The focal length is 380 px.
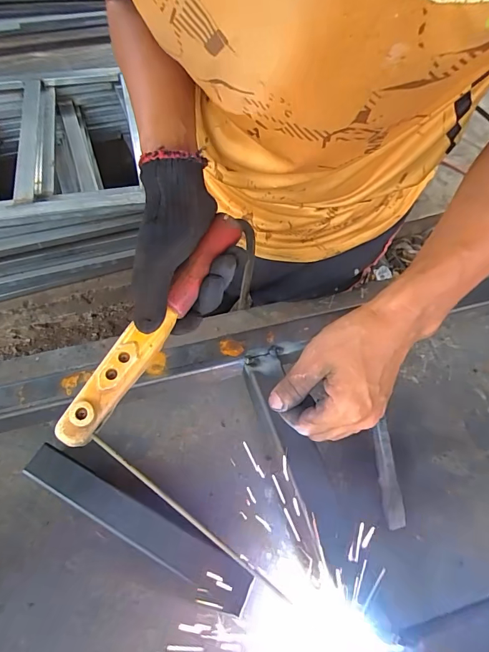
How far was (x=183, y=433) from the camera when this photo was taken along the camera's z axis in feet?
1.585

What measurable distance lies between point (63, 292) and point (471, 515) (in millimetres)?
1236

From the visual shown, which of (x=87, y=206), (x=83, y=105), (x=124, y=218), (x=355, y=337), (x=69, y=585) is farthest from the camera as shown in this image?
(x=83, y=105)

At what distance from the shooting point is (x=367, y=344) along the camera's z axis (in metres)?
0.300

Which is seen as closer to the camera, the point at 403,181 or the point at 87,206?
the point at 403,181

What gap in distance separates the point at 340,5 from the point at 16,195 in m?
1.185

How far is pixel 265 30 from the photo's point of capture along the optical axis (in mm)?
218

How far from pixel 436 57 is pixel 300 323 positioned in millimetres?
305

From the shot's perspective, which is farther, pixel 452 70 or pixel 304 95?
pixel 304 95

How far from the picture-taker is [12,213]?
103.7cm

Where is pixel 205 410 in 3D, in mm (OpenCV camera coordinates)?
(-55, 112, 507)

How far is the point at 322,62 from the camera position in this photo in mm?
223

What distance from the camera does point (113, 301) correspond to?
1346 mm

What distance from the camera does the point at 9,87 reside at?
56.15 inches

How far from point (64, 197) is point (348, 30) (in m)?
1.152

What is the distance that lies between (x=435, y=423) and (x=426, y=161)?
0.330 m

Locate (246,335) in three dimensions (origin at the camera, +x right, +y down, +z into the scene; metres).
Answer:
(-0.001, 0.012, 0.468)

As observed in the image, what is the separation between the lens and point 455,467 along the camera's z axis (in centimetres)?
50.8

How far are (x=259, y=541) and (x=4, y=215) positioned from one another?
1077mm

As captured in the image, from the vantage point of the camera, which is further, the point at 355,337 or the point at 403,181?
the point at 403,181

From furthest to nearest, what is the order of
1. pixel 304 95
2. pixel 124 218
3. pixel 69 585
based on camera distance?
pixel 124 218, pixel 69 585, pixel 304 95

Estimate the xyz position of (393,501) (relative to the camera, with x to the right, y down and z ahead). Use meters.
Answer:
(0.163, 0.197, 0.452)

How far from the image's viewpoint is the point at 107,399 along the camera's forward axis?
0.302 metres
